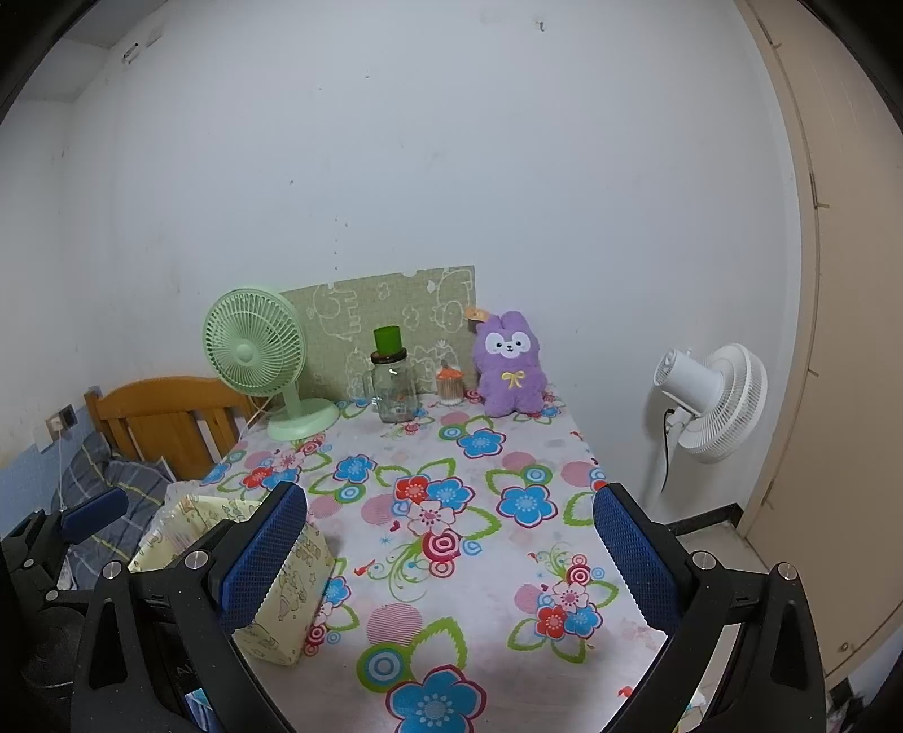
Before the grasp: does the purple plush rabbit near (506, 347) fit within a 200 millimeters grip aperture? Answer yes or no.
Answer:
yes
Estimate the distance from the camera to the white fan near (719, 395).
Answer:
590 millimeters
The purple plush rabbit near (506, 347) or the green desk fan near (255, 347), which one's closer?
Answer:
the green desk fan
